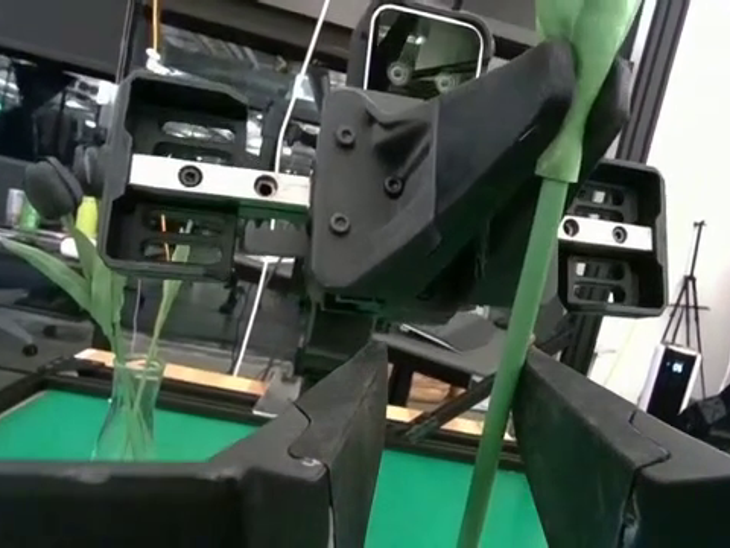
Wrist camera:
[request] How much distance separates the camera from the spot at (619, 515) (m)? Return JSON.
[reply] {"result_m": 0.060}
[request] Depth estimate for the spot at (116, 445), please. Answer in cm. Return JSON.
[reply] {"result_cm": 48.0}
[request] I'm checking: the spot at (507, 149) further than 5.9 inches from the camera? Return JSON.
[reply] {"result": false}
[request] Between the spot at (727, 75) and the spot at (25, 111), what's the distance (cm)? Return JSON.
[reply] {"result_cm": 403.4}
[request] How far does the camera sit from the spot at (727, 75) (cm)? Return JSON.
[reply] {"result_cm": 254.7}
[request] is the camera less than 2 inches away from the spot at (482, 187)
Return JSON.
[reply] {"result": false}
